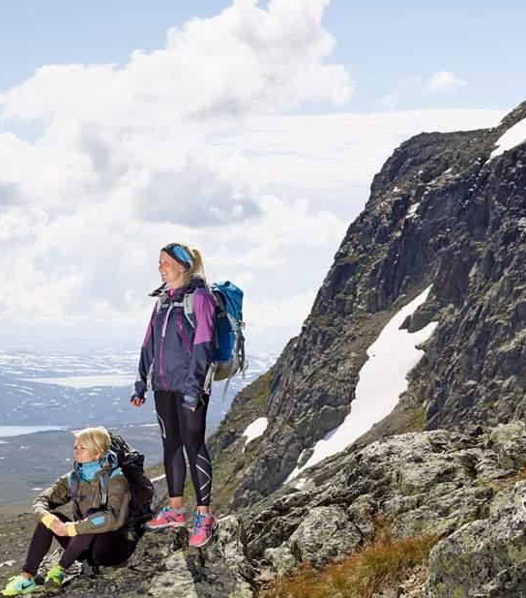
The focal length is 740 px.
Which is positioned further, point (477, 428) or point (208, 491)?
point (477, 428)

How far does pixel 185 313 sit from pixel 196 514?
11.8 feet

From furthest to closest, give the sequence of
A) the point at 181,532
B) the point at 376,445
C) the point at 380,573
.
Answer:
1. the point at 376,445
2. the point at 181,532
3. the point at 380,573

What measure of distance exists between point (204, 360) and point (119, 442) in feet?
7.06

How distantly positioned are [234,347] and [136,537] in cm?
373

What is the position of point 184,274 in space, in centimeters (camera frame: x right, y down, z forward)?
(-132, -41, 1239)

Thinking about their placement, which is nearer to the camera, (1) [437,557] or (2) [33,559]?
(1) [437,557]

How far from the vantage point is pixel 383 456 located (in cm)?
1577

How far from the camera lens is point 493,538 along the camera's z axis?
904 centimetres

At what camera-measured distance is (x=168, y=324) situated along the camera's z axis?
1242cm

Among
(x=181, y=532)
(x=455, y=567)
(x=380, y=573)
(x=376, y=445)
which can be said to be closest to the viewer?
(x=455, y=567)

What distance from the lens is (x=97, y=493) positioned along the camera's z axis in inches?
457

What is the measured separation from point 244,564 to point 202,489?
1425 millimetres

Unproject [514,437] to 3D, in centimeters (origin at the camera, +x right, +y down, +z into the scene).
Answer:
(490, 270, 1435)

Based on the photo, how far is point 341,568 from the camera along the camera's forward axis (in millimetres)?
11212

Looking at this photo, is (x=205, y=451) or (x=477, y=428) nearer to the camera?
(x=205, y=451)

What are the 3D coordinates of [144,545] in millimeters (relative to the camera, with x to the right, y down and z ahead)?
(-2058, 4274, 12687)

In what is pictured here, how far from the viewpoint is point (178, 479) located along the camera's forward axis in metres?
12.8

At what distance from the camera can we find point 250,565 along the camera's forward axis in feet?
41.1

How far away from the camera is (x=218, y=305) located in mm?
12224

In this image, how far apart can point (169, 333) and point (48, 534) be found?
3.74 m

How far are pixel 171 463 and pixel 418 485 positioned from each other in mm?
4773

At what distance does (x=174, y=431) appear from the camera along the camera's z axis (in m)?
12.6
